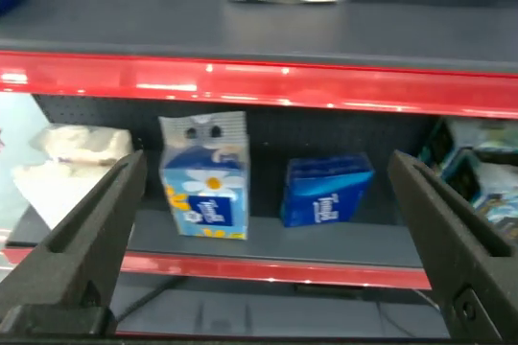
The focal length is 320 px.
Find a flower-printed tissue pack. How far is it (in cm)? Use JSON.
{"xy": [205, 157], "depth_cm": 50.4}
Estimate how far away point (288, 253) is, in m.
0.613
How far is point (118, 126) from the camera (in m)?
0.758
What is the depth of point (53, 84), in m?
0.318
